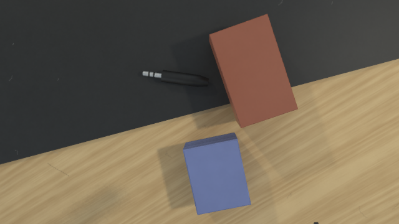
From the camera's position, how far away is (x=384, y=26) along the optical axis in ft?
0.716

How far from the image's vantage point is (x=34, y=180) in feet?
0.785

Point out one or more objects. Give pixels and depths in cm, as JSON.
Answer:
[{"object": "block", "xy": [252, 71], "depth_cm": 18.9}]

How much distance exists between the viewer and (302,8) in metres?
0.219

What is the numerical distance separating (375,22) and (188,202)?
0.608ft

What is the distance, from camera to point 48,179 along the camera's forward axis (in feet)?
0.784

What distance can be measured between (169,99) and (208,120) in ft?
0.106

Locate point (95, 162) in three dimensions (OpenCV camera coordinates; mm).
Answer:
(-79, 38, 236)

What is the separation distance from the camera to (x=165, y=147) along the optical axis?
0.766 feet

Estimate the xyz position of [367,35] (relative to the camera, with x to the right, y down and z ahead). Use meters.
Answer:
(0.117, -0.053, 0.219)

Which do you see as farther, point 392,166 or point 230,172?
point 392,166

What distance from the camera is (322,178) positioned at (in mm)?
232

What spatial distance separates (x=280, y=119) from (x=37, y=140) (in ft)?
0.593

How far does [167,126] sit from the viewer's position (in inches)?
9.13

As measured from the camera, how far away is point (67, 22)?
22.5cm

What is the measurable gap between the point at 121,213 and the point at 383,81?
0.707ft

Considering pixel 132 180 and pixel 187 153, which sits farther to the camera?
pixel 132 180
